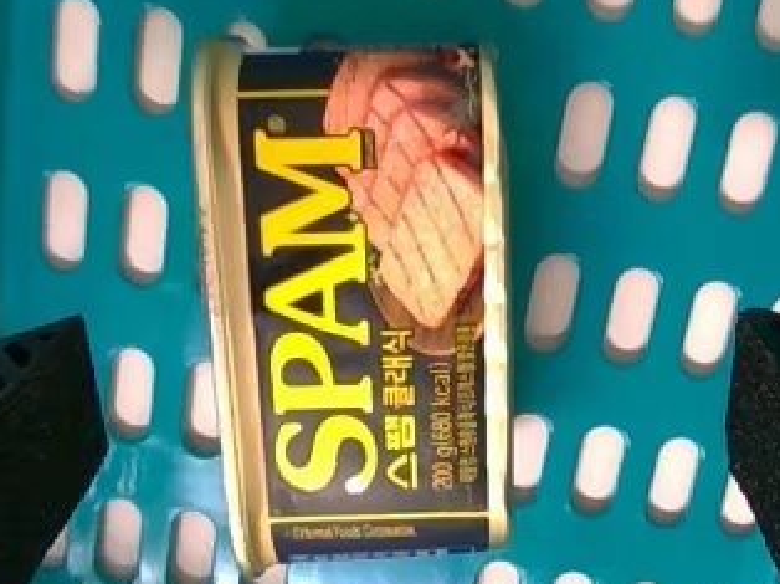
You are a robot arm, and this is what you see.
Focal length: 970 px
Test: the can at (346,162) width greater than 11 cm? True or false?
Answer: false
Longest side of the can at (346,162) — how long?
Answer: 8.8 cm
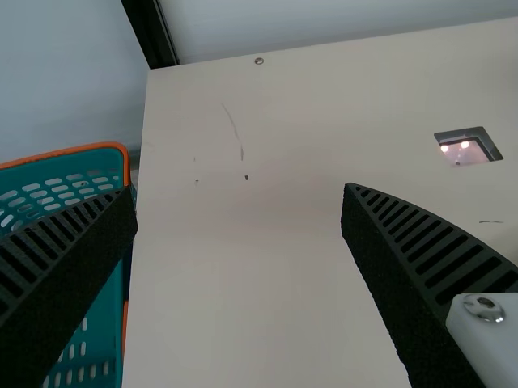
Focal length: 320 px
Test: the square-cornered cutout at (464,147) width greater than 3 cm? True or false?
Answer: true
